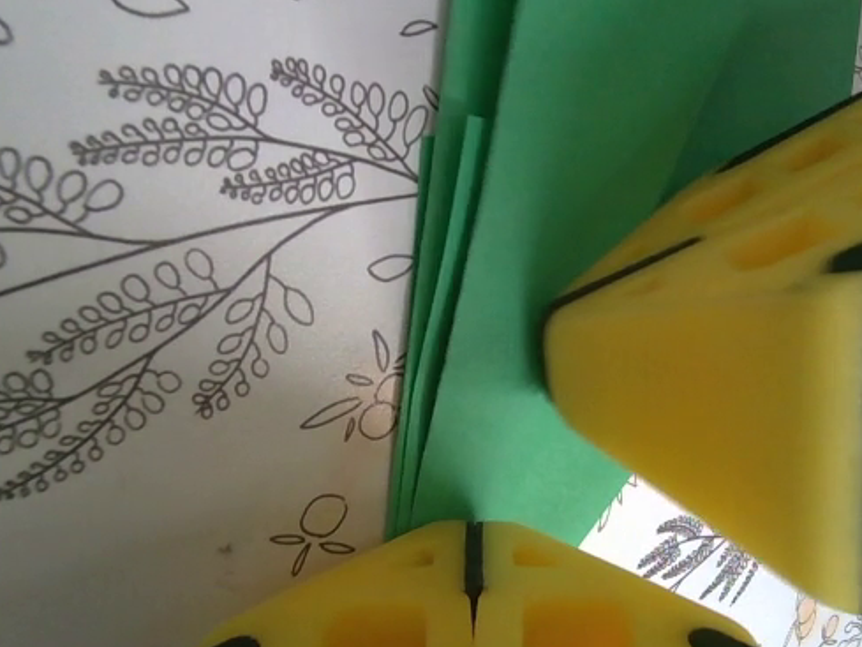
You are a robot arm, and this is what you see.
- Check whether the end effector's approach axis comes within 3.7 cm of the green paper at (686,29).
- No.
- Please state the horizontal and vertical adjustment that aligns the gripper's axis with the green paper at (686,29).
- 3.0 cm right / 6.5 cm up.
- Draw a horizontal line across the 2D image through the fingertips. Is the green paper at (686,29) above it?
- Yes.
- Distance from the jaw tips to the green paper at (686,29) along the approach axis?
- About 3.5 cm.
